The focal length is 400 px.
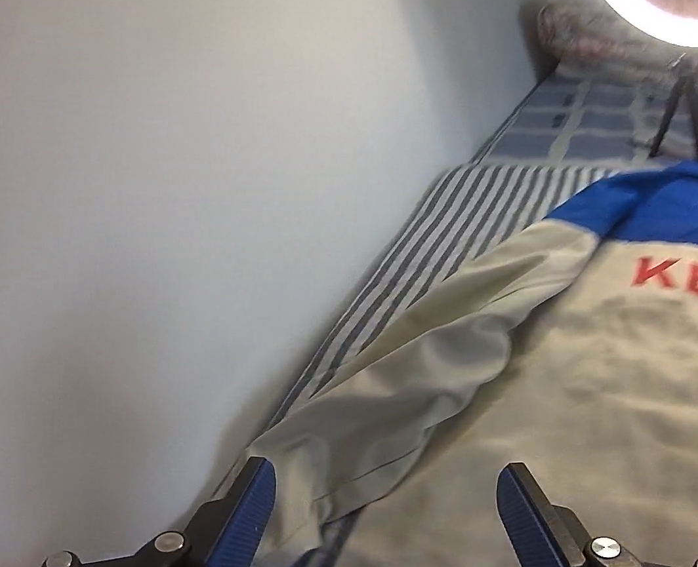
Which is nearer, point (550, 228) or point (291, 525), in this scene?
point (291, 525)

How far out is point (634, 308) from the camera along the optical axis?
0.301 meters

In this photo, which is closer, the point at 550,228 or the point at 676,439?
the point at 676,439

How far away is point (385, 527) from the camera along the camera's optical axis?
0.885ft

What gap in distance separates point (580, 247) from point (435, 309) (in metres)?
0.175

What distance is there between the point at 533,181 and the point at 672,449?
1.378 feet

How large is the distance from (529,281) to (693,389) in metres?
0.191

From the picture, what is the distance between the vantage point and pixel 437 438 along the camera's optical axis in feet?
0.989

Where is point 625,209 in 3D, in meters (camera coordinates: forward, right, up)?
(0.397, 0.324, 0.103)

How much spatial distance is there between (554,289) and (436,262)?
14.9cm

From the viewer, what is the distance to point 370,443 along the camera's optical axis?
31.4cm

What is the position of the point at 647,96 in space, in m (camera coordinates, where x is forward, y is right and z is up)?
(0.759, 0.745, 0.532)

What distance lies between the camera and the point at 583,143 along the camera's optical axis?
650mm

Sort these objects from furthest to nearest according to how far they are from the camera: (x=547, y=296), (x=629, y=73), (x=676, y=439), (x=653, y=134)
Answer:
(x=629, y=73), (x=653, y=134), (x=547, y=296), (x=676, y=439)

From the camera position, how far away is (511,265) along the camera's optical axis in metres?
0.393

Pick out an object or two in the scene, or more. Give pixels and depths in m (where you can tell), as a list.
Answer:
- wall [149,164]
- jacket [641,427]: 0.240 m

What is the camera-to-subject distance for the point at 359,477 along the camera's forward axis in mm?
298

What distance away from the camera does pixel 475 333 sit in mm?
351
